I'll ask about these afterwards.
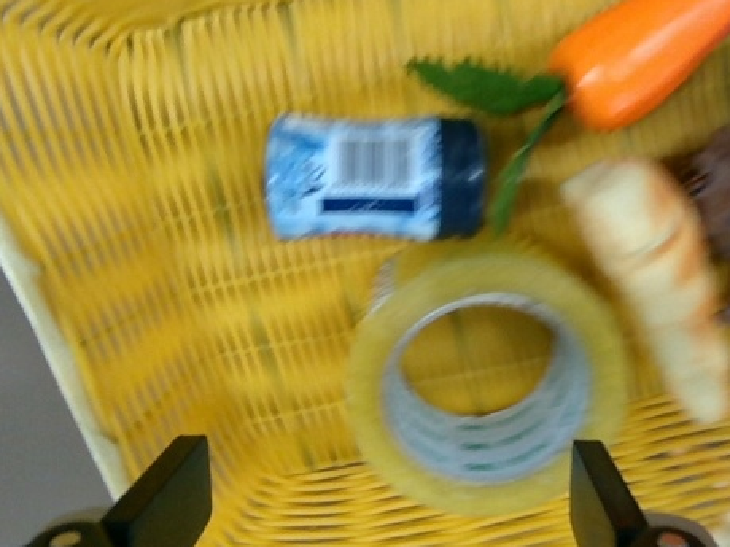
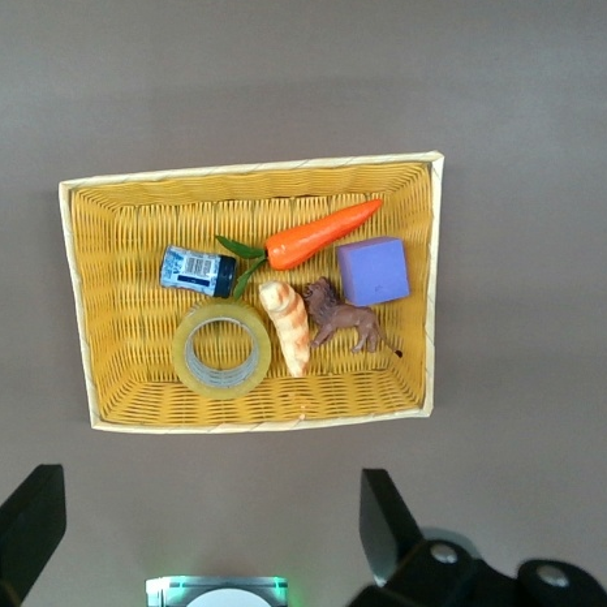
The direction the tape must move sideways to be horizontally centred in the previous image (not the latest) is left.
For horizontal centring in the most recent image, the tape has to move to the right.
